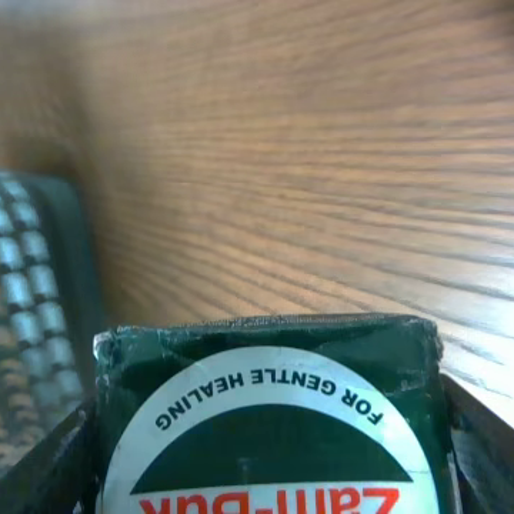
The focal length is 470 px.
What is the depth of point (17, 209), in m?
0.399
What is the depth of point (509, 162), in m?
0.153
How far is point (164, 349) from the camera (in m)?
0.076
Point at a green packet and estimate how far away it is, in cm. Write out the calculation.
Location: (276, 413)
Endpoints: (101, 416), (446, 413)
Span in pixels = sqrt((446 - 101)^2 + (416 - 413)^2) = 345 px
Actual span: about 5.5 cm
Depth = focal length * actual span / span in pixels = 470 * 5.5 / 345 = 7.5 cm
